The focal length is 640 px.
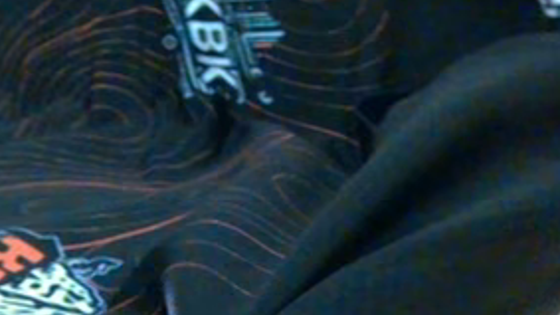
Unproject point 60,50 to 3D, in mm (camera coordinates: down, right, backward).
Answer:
(-60, -124, -351)

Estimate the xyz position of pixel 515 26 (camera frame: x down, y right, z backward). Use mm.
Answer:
(-50, 90, -260)

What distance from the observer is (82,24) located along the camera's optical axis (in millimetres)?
344

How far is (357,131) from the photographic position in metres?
0.290

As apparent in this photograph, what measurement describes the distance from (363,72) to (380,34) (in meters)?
0.018

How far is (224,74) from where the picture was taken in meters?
0.312

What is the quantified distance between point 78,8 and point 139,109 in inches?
2.65

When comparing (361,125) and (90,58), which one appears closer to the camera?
(361,125)

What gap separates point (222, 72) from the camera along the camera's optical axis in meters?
0.312

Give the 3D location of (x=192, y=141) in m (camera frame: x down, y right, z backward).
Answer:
(-0.008, -0.044, -0.318)

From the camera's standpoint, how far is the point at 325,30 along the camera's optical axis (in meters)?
0.294

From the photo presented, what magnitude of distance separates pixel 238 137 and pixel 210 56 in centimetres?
4.2

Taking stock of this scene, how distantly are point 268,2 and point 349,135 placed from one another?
0.073 m

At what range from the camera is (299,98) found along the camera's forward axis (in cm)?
30.1

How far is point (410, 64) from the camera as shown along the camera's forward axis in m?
0.282

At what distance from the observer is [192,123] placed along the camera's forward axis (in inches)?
12.63

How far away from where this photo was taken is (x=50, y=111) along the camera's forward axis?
14.01 inches

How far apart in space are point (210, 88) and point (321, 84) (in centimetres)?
5.6
